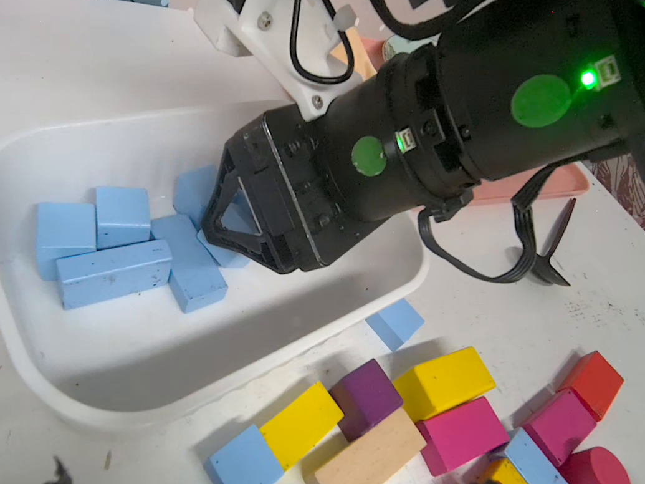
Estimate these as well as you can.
From the image, estimate how long the yellow block near 296,430 really is. Tell me briefly.
=> Maybe 4.6 cm.
What distance is the white tray from the camera at? Answer in a sentence.
=> The depth is 23.3 cm.
What's the straight distance from the yellow block near 296,430 over to the white tray near 126,362? Tell me briefly.
=> approx 10.1 cm
